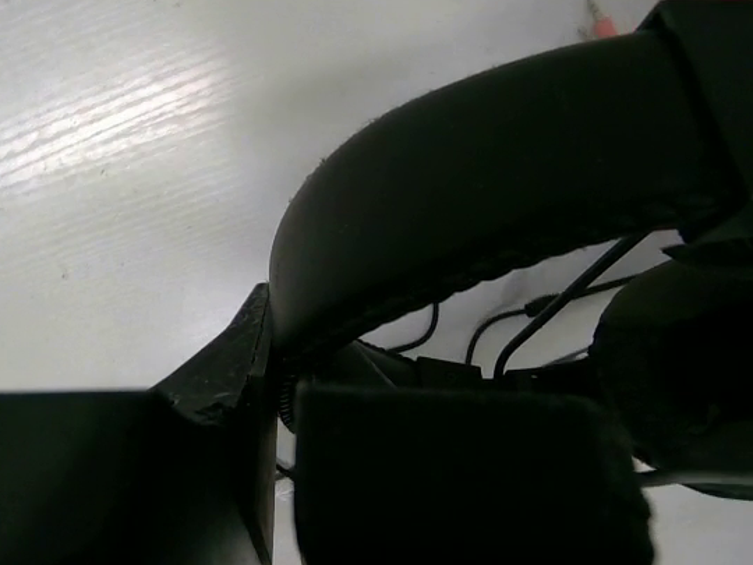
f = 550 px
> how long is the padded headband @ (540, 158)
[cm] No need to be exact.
7 cm
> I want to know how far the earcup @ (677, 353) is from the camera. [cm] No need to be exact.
16 cm
